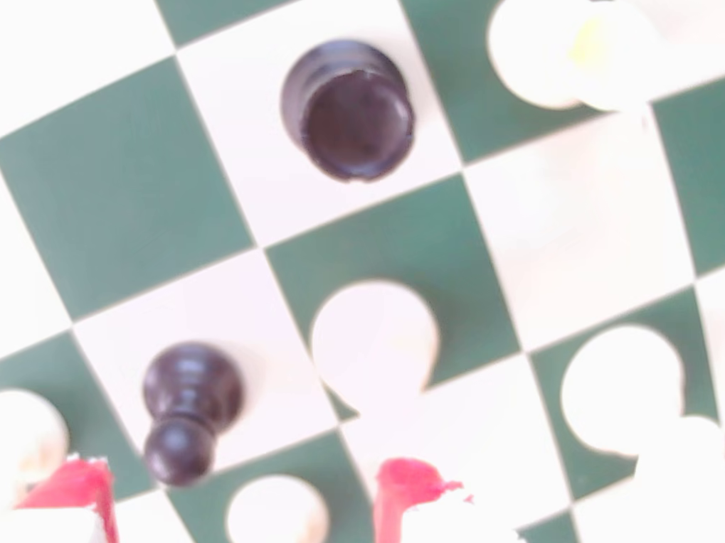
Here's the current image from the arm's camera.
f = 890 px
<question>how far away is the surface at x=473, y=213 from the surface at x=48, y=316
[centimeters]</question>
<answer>about 7.8 cm</answer>
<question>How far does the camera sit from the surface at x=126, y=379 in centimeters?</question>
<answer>about 15.6 cm</answer>
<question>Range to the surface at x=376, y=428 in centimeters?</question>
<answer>about 16.3 cm</answer>
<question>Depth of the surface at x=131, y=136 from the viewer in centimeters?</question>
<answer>about 14.4 cm</answer>
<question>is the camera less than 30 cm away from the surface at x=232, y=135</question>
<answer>yes</answer>
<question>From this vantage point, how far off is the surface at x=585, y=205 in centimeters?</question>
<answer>about 15.4 cm</answer>
